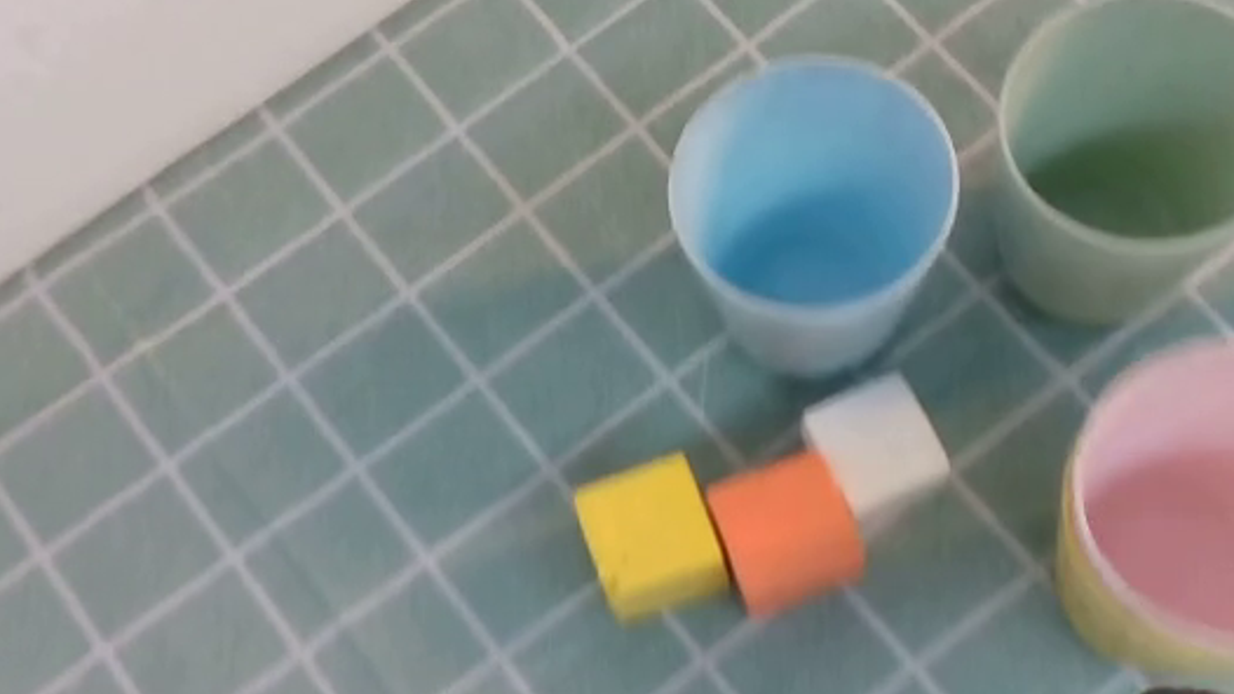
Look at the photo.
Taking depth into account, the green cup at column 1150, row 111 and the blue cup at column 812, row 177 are 4 inches apart.
